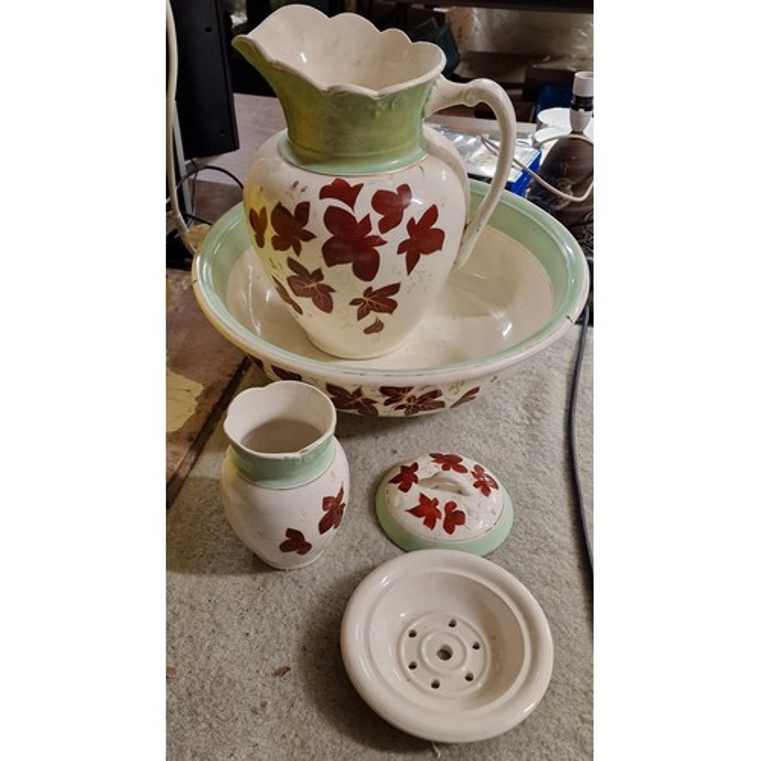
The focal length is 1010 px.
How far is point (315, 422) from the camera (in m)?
0.779
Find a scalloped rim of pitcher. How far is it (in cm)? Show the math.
Pixel: (359, 31)
Opposite edges: (239, 35), (443, 67)
Size in the image = sqrt((443 - 239)**2 + (67 - 35)**2) = 206 px
Actual size ~ 16.8 cm
Depth = focal length * actual size / size in the image = 1010 * 16.8 / 206 = 82.4 cm
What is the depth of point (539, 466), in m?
0.899
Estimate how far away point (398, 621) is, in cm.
75.4
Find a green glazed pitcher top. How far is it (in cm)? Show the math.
Pixel: (344, 87)
Opposite edges: (253, 29), (423, 149)
Size in the image = sqrt((423 - 253)**2 + (149 - 29)**2) = 208 px
Actual size ~ 16.1 cm
Depth = focal length * actual size / size in the image = 1010 * 16.1 / 208 = 78.2 cm
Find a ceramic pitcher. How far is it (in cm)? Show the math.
Pixel: (361, 175)
Opposite edges: (349, 14), (376, 355)
Size in the image = sqrt((376 - 349)**2 + (355 - 14)**2) = 342 px
Actual size ~ 27.0 cm
Depth = focal length * actual size / size in the image = 1010 * 27.0 / 342 = 79.7 cm
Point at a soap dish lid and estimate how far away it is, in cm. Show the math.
Pixel: (443, 506)
Opposite edges: (376, 495), (512, 515)
Size in the image = sqrt((512 - 376)**2 + (515 - 495)**2) = 137 px
Actual size ~ 11.1 cm
Depth = focal length * actual size / size in the image = 1010 * 11.1 / 137 = 81.8 cm
